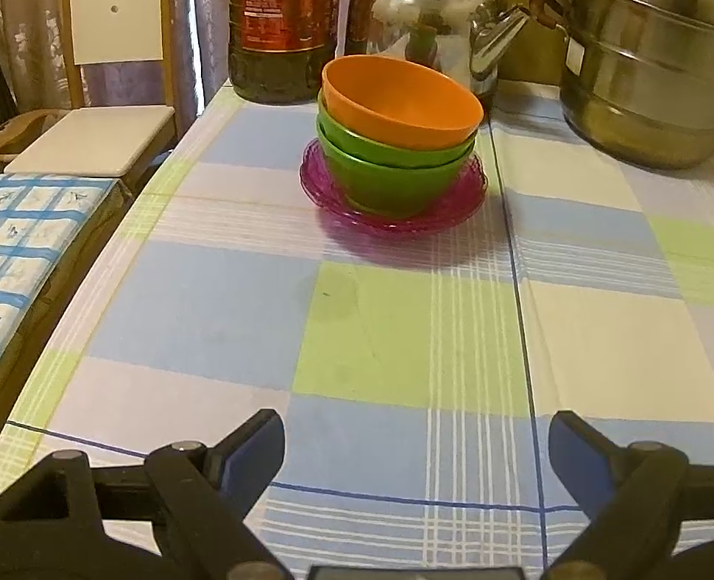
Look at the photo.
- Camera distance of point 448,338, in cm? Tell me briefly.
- Point 448,338 appears at a camera distance of 43 cm.
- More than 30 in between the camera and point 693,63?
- Nope
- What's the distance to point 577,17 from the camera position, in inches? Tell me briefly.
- Point 577,17 is at a depth of 24 in.
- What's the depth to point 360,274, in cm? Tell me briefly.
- In camera coordinates, point 360,274 has a depth of 49 cm.
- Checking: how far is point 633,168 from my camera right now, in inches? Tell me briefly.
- In camera coordinates, point 633,168 has a depth of 25 in.
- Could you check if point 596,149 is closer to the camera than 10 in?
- Nope
